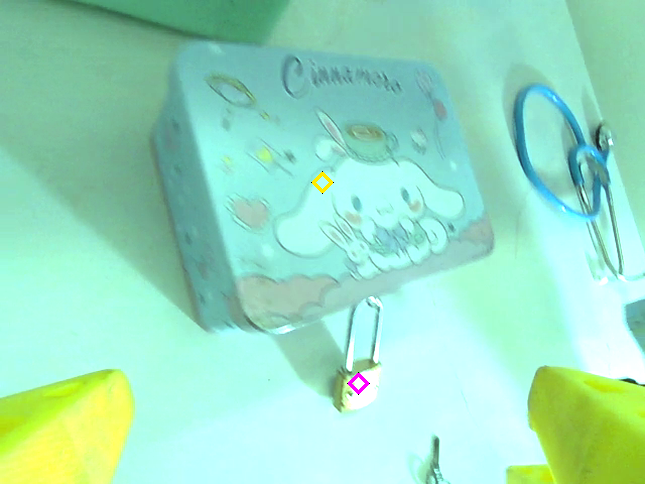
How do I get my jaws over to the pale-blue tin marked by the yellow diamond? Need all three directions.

Shift 0.2 centimetres to the left, 1.6 centimetres up and 11.2 centimetres forward.

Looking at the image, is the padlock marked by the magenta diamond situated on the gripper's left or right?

Looks like right.

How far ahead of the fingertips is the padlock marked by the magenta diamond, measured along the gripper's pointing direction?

10.8 centimetres more.

